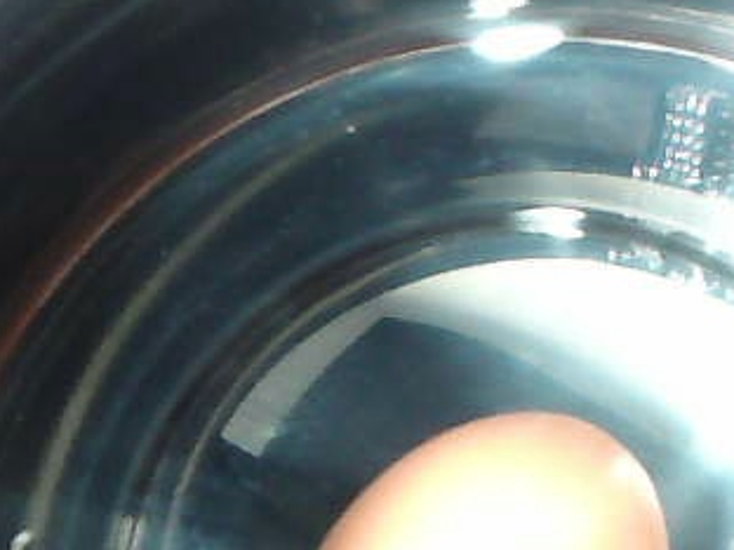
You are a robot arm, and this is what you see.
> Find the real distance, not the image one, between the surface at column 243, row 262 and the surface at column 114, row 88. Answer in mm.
It comes to 48 millimetres.
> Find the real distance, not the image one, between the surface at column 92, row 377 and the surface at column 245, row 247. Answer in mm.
It comes to 36 millimetres.
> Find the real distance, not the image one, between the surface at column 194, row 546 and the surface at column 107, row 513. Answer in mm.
It comes to 17 millimetres.
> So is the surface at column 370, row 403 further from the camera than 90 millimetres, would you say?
yes
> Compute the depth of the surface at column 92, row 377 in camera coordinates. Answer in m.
0.190 metres, roughly.
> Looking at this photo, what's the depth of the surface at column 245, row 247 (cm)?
19.6 centimetres.
